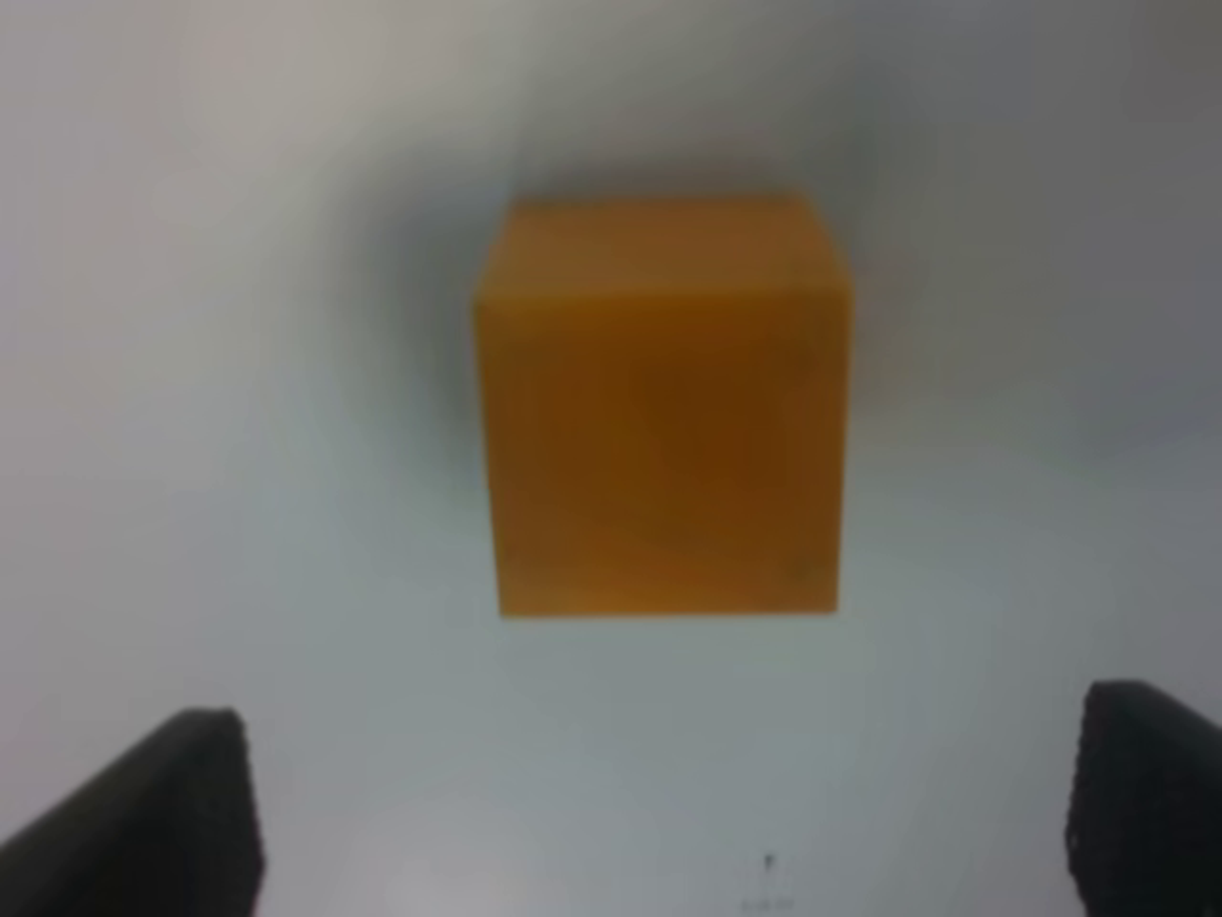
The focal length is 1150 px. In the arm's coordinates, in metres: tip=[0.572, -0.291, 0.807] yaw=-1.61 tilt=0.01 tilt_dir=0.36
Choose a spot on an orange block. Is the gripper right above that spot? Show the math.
Orange block: at (659, 409)
Where the gripper would land: (639, 553)
Offset right in the picture ≈ 0.001 m
Offset up in the picture ≈ 0.034 m
Picture right, in the arm's axes = (cos(yaw), sin(yaw)) = (cos(-1.61), sin(-1.61)) = (-0.039, -0.999)
Picture up, in the arm's axes = (-sin(yaw), cos(yaw)) = (0.999, -0.039)
Move = offset right * picture right + offset up * picture up = 0.001 * (-0.039, -0.999) + 0.034 * (0.999, -0.039) = (0.034, -0.002) m
Target = tip + move = (0.572, -0.291) + (0.034, -0.002) = (0.606, -0.293) m
Distance to move = sqrt(0.034^2 + (-0.002)^2) = 0.034 m
Lined up (within 0.02 m)? 0.034 >= 0.02, so no
